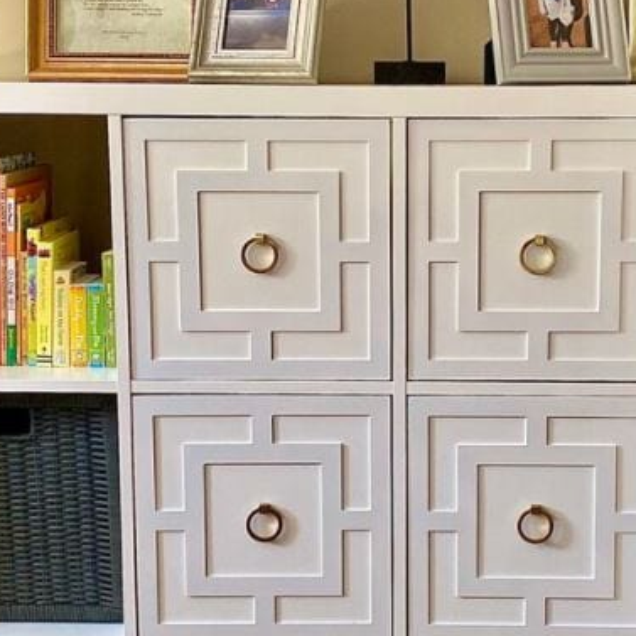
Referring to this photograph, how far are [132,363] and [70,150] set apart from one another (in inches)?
20.4

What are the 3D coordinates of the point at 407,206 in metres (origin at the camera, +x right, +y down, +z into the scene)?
(0.11, -0.14, 1.73)

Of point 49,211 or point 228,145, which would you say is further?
point 49,211

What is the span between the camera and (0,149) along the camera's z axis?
7.19ft

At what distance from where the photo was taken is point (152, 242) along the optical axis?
1773mm

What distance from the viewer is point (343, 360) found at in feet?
5.82

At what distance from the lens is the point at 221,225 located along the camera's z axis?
1.77 metres

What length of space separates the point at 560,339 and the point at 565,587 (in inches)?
13.2

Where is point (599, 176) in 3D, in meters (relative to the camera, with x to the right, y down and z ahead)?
(0.36, -0.18, 1.71)

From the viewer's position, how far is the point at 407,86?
1715 mm

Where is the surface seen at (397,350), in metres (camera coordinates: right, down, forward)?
(0.10, 0.04, 1.76)

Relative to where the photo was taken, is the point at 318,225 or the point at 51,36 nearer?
the point at 318,225

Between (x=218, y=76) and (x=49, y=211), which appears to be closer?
(x=218, y=76)

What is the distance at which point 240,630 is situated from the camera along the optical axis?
1.85 meters

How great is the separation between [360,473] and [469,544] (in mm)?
175

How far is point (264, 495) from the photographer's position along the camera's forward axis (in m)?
1.82

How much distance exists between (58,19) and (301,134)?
1.85ft

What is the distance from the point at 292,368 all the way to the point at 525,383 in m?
0.31

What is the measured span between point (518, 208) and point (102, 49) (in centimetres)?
74

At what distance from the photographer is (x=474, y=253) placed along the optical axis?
1.74m

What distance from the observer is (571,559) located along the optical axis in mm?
1793
